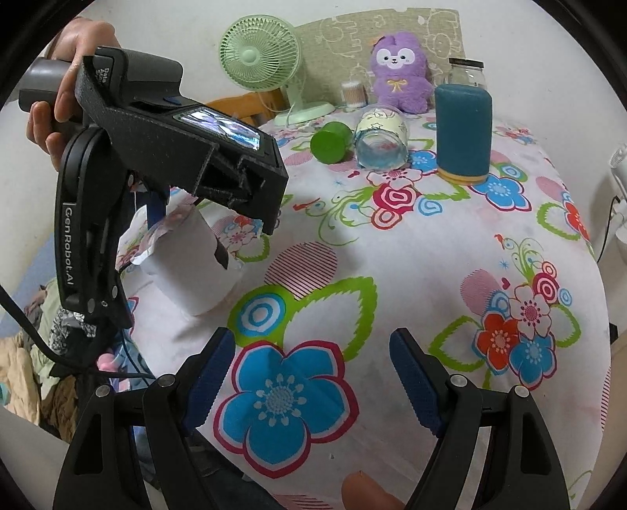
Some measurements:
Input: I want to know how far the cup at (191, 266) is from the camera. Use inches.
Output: 6.0 inches
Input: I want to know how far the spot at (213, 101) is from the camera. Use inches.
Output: 29.1 inches
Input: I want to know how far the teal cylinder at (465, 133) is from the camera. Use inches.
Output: 6.9 inches
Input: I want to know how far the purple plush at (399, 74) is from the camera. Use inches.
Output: 14.4 inches
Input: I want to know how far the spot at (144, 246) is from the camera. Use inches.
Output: 5.4 inches
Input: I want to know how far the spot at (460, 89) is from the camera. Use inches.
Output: 5.9 inches
